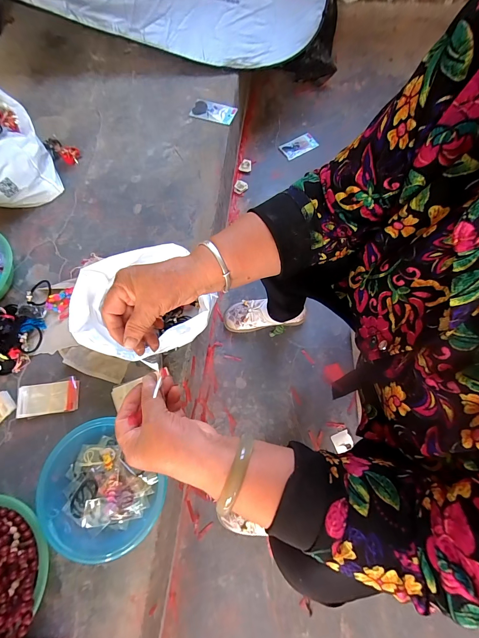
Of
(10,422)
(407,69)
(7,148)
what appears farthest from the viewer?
(407,69)

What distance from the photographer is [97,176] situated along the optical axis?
0.845m

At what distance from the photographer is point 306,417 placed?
0.783 metres

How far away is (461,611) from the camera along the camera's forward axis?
0.210 meters

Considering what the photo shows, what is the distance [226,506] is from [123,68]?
54.47 inches

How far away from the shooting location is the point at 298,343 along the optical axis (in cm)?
85.1

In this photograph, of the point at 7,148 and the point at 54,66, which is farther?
the point at 54,66

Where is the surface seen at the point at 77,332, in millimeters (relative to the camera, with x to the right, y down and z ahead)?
(-320, 27, 569)

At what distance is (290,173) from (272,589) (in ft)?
4.164

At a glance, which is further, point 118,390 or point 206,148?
point 206,148

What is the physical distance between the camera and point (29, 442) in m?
0.611

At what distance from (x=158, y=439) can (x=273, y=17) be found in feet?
4.505

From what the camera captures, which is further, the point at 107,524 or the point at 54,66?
the point at 54,66

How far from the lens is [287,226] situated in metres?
0.339

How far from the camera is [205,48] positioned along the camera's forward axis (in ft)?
3.114

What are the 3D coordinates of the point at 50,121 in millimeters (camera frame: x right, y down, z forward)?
(-626, -654, 953)

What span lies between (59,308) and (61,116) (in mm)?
711

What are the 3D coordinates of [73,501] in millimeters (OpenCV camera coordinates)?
(-310, 340, 536)

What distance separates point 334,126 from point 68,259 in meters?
1.079

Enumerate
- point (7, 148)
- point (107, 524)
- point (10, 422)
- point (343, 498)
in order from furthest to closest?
point (7, 148) > point (10, 422) > point (107, 524) > point (343, 498)

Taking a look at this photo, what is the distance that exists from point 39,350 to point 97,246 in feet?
0.961

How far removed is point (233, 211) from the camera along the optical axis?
1019 mm

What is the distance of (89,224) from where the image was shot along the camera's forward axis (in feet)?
2.568
